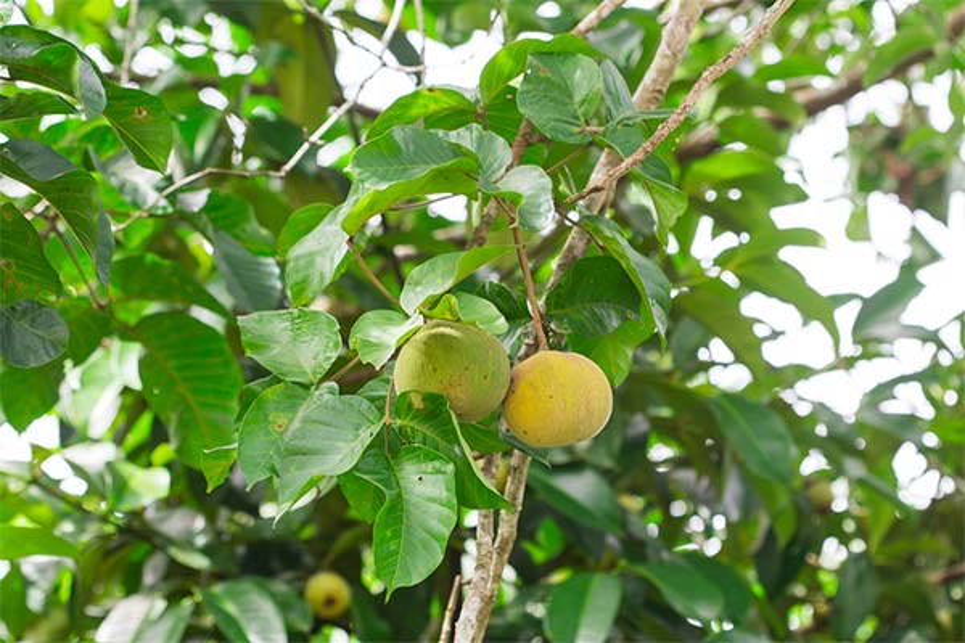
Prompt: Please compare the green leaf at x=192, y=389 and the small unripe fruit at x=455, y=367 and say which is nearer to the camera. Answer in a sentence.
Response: That's the small unripe fruit.

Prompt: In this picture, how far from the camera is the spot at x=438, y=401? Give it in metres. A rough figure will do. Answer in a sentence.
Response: It's about 1.06 metres away.

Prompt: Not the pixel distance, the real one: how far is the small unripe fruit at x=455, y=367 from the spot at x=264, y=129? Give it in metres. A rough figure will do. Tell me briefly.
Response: Straight line: 0.74 metres.

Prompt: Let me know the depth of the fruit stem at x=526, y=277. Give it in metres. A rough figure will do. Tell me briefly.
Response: 1.13 metres or so.

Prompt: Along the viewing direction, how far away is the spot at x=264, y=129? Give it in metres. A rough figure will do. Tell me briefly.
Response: 1.75 metres, roughly.

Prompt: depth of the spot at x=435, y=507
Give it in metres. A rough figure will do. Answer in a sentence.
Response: That's 1.03 metres.

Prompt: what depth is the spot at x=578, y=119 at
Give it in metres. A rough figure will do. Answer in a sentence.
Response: It's 1.16 metres away.

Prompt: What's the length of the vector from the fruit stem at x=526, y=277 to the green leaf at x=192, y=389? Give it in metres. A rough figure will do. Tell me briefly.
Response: Best guess: 0.42 metres.

